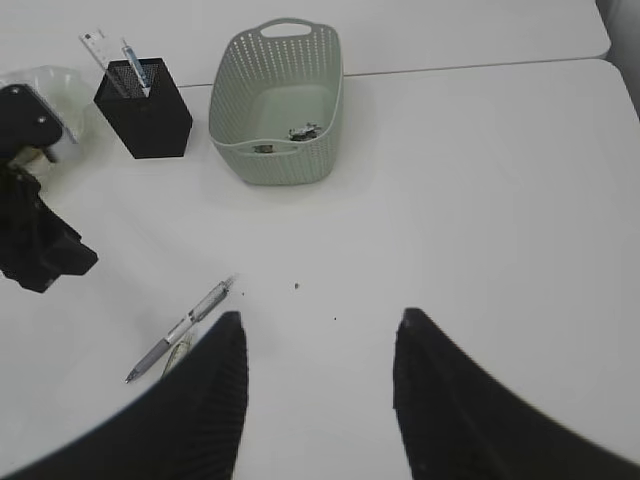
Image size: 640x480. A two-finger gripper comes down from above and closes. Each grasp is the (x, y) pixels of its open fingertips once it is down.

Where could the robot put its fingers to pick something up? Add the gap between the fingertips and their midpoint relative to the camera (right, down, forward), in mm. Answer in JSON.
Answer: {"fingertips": [[95, 69], [113, 37]], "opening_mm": 60, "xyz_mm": [-273, -210, 622]}

